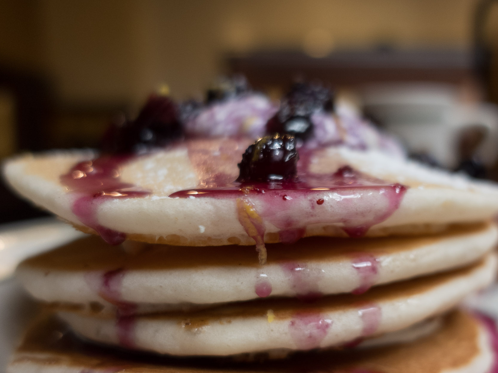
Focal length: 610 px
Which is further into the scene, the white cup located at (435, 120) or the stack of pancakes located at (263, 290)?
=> white cup
